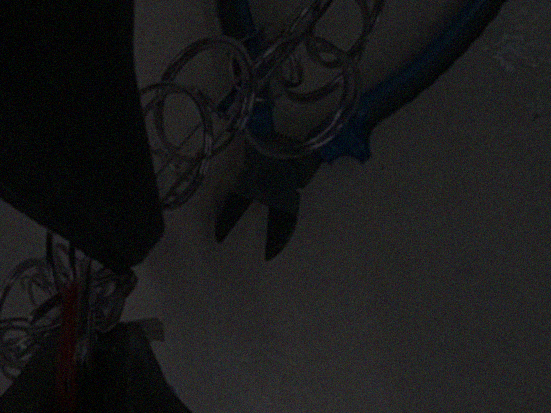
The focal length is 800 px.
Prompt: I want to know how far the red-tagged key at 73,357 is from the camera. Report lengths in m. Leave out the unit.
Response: 0.117

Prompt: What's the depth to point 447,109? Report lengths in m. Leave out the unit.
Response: 0.295

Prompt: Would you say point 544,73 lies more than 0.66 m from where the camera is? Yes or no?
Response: no

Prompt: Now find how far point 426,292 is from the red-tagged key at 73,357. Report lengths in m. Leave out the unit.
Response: 0.204

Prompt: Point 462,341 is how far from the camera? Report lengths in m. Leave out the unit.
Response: 0.306

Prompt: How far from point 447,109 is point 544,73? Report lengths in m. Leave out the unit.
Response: 0.034

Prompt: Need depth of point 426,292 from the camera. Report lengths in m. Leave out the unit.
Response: 0.304

